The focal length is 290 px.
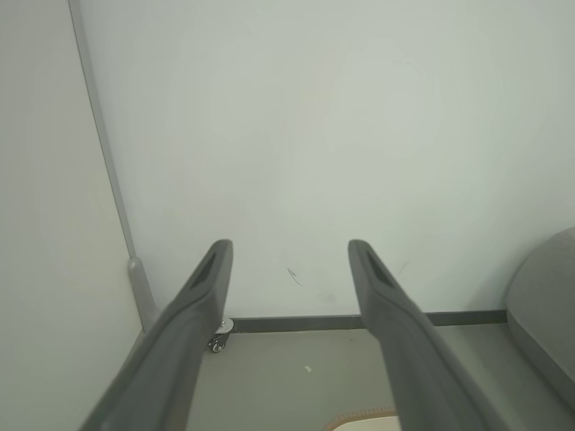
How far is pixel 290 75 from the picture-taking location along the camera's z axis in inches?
19.14

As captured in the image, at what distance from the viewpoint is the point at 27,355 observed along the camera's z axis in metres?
0.360

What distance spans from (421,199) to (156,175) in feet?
1.756

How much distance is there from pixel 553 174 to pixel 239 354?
0.796 metres

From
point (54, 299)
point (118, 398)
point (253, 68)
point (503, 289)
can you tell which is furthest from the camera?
point (503, 289)

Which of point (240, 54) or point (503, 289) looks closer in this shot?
point (240, 54)

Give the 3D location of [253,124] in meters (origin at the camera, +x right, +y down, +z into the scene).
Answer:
(-0.059, -0.164, 0.523)

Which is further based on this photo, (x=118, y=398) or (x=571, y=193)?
(x=571, y=193)

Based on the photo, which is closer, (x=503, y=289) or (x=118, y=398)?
(x=118, y=398)

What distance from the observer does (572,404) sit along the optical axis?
528mm

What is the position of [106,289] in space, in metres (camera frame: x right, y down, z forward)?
(-0.322, 0.132, 0.526)

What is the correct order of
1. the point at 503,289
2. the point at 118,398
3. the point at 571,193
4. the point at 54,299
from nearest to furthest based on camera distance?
the point at 118,398, the point at 54,299, the point at 571,193, the point at 503,289

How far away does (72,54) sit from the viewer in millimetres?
422

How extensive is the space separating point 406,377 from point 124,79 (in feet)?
1.902

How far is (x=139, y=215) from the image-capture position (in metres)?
0.596

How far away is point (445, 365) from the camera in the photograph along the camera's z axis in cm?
5.6

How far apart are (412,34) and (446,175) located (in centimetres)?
27.4

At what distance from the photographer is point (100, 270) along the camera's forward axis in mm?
512

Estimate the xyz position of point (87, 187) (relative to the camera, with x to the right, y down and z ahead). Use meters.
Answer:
(-0.321, -0.046, 0.470)

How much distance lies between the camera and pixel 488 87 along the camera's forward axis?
495 mm

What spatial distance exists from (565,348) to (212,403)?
0.698m

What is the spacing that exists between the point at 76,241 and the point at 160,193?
0.169 meters

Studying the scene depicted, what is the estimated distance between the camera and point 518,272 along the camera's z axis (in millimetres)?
665
